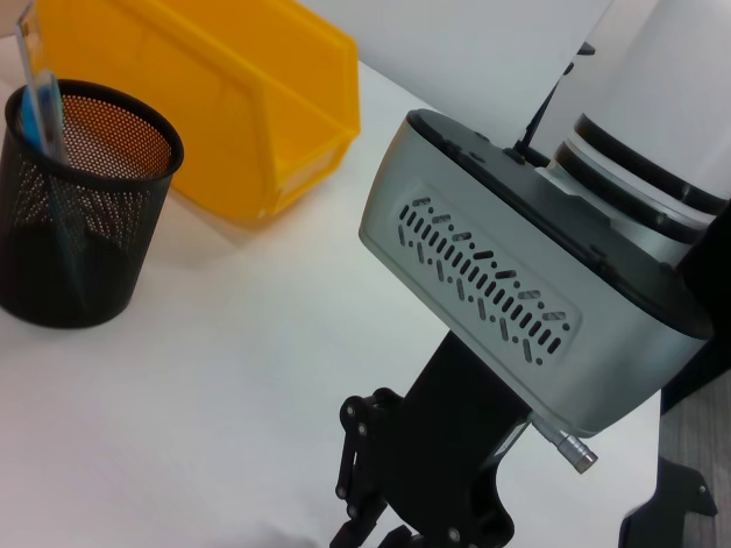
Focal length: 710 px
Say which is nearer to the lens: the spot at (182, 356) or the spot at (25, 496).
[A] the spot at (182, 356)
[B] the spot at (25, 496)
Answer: [B] the spot at (25, 496)
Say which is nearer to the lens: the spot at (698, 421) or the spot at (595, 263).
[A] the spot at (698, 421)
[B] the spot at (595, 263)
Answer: [B] the spot at (595, 263)
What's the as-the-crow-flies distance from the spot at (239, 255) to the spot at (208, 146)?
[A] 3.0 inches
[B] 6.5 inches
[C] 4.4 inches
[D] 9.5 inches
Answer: [A] 3.0 inches
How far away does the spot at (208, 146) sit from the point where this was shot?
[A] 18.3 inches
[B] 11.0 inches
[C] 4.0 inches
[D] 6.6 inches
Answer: [A] 18.3 inches
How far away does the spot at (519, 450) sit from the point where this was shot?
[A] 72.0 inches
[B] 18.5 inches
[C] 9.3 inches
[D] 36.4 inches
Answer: [B] 18.5 inches
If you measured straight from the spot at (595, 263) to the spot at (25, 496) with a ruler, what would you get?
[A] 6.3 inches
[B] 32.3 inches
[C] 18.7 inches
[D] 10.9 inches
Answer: [D] 10.9 inches
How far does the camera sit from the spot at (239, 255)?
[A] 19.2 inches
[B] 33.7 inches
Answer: [A] 19.2 inches
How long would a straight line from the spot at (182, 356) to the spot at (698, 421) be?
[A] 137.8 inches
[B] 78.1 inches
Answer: [B] 78.1 inches
